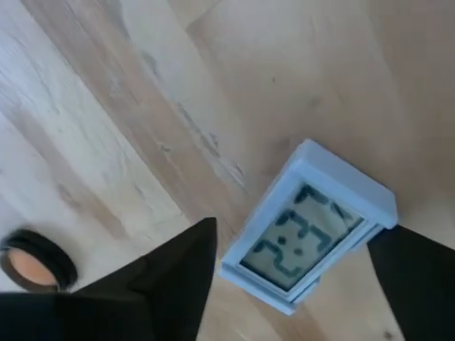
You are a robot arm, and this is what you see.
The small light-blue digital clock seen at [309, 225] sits 1.7cm from the gripper's fingertips.
